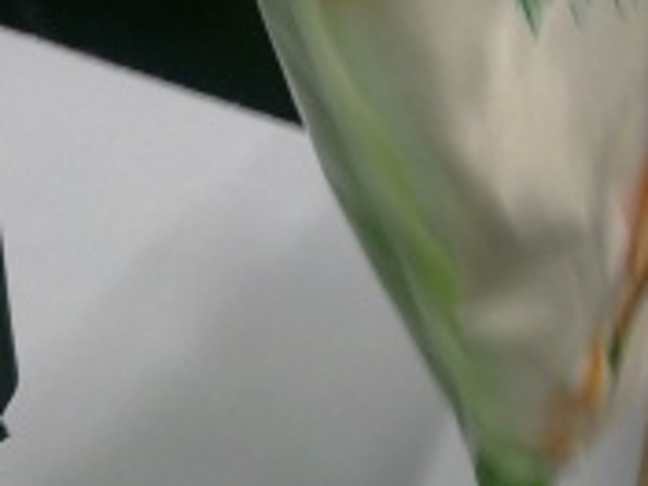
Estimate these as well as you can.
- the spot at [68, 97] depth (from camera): 50 centimetres.
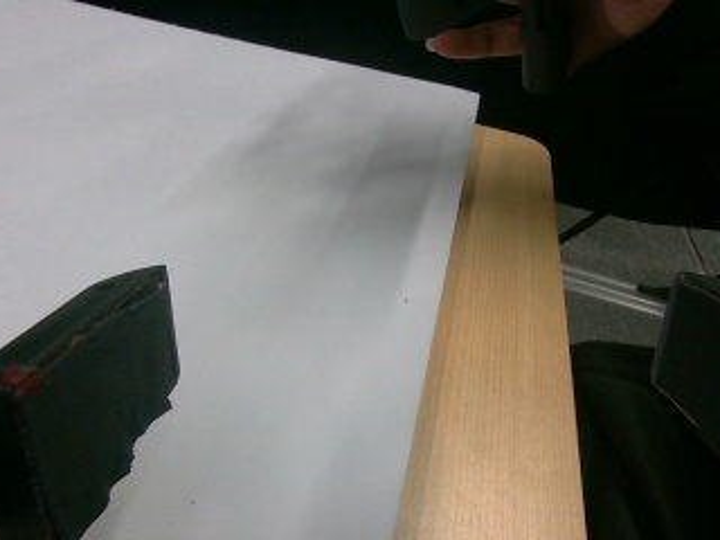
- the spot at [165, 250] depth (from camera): 22 centimetres.
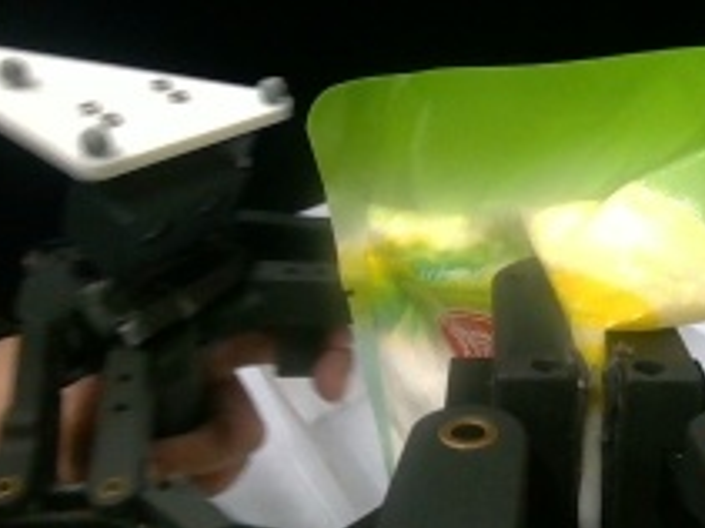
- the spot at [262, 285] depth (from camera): 24 centimetres.
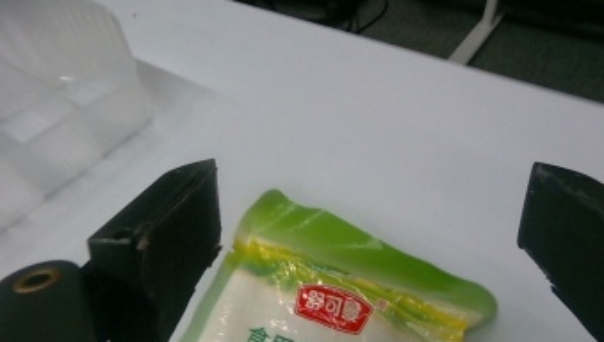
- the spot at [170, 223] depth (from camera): 7 centimetres.
